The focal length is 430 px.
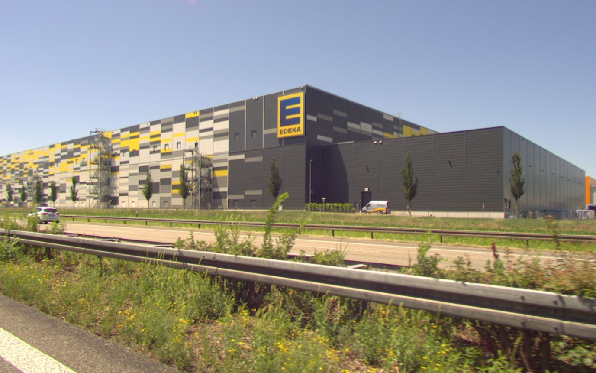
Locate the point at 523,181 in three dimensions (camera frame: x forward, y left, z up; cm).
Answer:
(5474, -2780, 53)

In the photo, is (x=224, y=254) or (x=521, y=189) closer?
(x=224, y=254)

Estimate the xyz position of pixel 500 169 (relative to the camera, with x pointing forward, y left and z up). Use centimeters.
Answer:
(7755, -3542, 291)

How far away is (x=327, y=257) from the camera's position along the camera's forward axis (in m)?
13.8

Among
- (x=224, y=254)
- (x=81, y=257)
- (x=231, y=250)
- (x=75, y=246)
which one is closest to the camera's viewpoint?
(x=75, y=246)

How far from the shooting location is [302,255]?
14.1 m

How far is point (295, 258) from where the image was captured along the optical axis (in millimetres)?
12895

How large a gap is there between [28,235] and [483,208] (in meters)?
79.5

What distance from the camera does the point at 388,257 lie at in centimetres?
1422

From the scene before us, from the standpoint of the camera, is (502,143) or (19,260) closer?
(19,260)

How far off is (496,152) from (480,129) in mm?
5024

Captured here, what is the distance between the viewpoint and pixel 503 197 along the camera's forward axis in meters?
76.9

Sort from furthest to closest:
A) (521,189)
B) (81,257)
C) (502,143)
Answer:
(502,143) → (521,189) → (81,257)

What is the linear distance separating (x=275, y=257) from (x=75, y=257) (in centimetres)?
562

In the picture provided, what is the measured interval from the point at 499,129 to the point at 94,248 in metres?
80.8

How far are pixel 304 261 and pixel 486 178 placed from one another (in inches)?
2941

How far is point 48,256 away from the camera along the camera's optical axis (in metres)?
9.98

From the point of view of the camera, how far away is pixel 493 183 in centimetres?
7789

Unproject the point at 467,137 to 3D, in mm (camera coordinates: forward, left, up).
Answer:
(81250, -31167, 8671)

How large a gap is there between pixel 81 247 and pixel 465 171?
8095 centimetres

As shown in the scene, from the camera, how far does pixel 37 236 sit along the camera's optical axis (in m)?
9.75

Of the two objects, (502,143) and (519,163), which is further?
(502,143)

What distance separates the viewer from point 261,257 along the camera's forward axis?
13.2 meters
